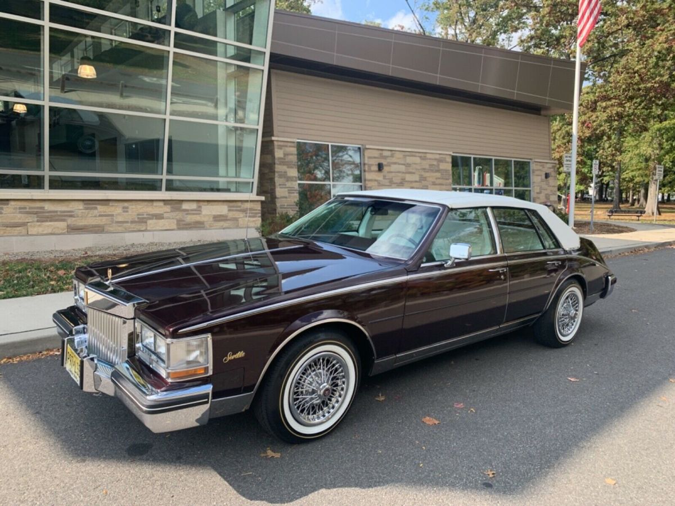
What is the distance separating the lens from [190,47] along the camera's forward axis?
34.2 feet

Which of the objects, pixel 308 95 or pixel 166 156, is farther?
pixel 308 95

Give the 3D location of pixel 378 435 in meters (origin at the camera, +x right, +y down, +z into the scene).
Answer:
(0.27, 1.22, 3.19)

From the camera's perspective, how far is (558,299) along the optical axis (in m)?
4.83

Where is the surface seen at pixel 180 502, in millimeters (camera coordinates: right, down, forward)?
(-813, 1291, 2475)

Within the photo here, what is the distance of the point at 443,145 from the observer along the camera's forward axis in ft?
53.6

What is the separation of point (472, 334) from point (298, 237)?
5.78ft

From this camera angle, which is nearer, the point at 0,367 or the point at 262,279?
the point at 262,279

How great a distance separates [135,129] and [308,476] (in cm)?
929

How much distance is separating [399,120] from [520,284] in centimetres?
1167

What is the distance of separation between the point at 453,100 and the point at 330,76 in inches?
197

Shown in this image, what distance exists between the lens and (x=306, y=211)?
519 inches

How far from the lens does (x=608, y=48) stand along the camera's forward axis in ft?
80.9

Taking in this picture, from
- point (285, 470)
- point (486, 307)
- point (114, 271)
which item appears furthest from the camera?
point (486, 307)

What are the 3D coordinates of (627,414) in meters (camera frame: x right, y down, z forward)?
(2.16, 1.20, 3.57)

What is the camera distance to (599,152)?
30734 mm

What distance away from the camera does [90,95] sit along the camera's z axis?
947 centimetres

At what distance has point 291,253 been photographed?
378cm

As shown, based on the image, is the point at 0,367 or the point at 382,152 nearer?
the point at 0,367

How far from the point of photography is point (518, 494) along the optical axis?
260cm

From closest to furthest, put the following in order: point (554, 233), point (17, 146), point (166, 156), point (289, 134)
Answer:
point (554, 233), point (17, 146), point (166, 156), point (289, 134)

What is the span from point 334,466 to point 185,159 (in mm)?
9222

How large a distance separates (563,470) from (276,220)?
990cm
